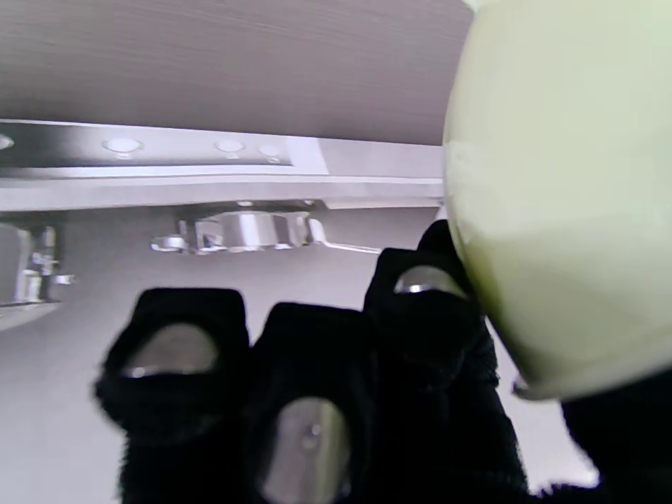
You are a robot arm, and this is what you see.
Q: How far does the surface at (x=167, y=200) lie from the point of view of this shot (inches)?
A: Roughly 14.4 inches.
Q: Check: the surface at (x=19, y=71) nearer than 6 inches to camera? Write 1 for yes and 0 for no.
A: 0
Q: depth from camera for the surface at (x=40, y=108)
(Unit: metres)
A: That's 0.340 metres.
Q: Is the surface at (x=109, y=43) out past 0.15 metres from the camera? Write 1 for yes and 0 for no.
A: 1
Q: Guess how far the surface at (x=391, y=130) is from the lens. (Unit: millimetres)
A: Approximately 483 millimetres.
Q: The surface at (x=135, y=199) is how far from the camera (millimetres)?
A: I'd estimate 356 millimetres.
